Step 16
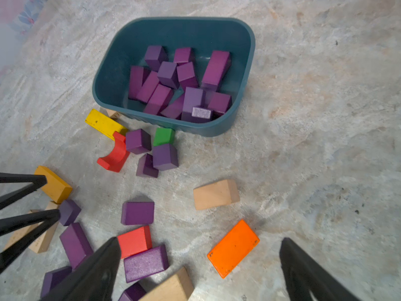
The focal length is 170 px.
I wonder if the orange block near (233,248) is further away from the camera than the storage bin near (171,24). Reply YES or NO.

NO

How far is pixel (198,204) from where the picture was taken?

Its depth is about 25.0 centimetres.

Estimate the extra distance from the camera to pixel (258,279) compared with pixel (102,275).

Approximately 13.7 centimetres.

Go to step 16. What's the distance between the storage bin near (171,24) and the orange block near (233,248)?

Around 32.3 centimetres, point to point.

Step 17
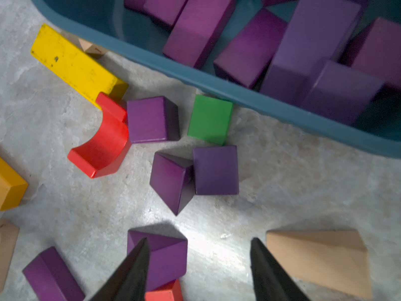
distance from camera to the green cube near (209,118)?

Estimated at 11.8 centimetres.

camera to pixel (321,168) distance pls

I'd say 11.9 centimetres.

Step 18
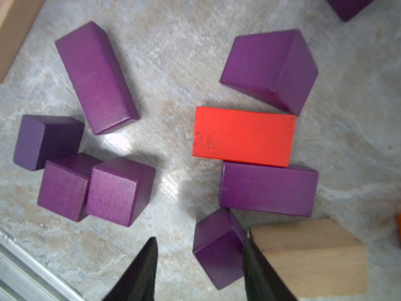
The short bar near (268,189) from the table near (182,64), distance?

About 9.4 centimetres apart.

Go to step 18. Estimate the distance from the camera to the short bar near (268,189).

10.6 centimetres from the camera.

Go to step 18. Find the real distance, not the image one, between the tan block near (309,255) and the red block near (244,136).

About 7.5 centimetres, straight-line.

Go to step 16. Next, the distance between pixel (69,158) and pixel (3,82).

Looks like 39.1 centimetres.

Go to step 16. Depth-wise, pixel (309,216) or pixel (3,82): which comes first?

The nearer one is pixel (309,216).

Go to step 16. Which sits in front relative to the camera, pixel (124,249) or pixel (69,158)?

Pixel (124,249) is nearer the lens.

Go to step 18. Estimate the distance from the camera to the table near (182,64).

Estimated at 11.3 centimetres.

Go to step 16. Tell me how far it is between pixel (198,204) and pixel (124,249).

It comes to 12.8 centimetres.

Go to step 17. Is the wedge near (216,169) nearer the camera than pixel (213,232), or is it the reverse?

The wedge near (216,169) is closer.

